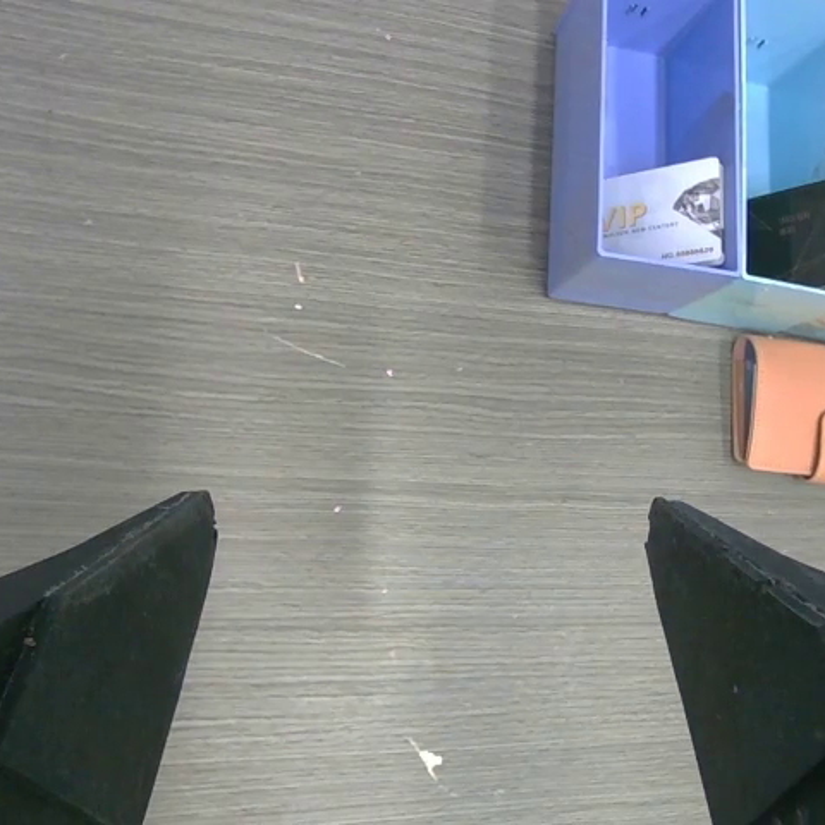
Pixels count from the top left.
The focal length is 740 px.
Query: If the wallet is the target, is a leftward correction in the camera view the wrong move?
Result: yes
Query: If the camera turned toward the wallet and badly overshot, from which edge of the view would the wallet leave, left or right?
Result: left
